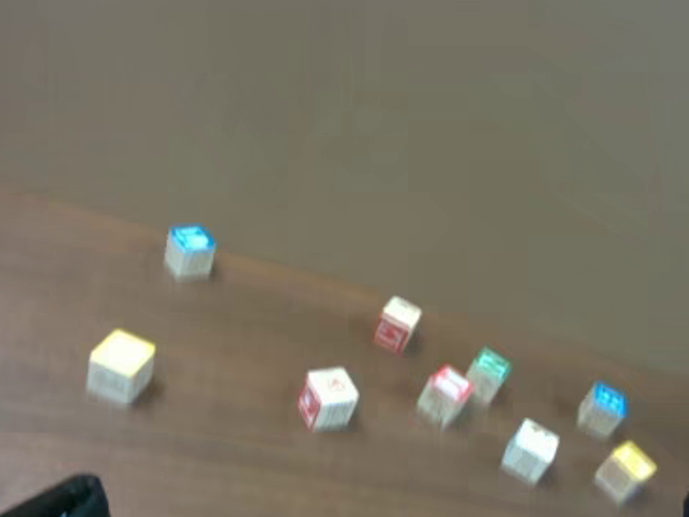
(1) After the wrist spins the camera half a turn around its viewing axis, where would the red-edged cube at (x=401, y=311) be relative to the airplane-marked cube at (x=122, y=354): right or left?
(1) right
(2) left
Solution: (2)
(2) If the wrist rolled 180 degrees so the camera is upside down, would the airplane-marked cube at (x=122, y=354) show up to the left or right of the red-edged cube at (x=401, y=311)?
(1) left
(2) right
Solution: (2)
